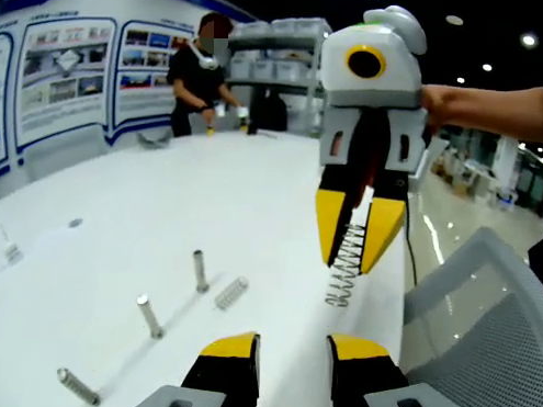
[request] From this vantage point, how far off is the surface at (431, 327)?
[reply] The surface at (431, 327) lies at roughly 21.4 centimetres from the camera.
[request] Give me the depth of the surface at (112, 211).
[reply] The estimated depth of the surface at (112, 211) from the camera is 42.4 centimetres.
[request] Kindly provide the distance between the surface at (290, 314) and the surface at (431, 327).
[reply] The distance of the surface at (290, 314) from the surface at (431, 327) is about 18.8 centimetres.
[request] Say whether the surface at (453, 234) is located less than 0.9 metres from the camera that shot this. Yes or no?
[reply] no
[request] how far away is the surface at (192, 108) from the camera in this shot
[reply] The surface at (192, 108) sits 134.6 centimetres from the camera.
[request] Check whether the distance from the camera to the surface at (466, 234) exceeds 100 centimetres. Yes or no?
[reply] yes
